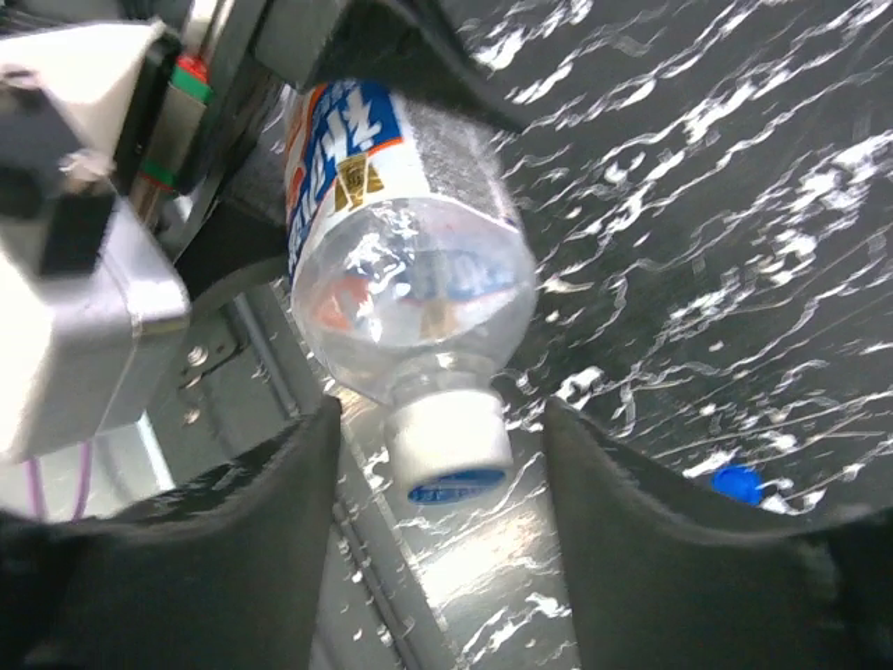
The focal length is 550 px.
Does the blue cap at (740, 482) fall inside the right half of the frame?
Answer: yes
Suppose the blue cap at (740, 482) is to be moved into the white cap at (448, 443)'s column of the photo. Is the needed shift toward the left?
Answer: yes
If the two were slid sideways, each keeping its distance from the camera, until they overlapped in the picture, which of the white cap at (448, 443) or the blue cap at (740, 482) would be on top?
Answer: the white cap
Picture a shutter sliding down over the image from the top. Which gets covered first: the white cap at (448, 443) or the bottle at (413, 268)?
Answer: the bottle
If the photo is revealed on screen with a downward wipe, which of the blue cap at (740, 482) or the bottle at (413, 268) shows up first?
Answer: the bottle
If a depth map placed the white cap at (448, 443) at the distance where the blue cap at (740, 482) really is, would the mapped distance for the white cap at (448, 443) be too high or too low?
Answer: too high
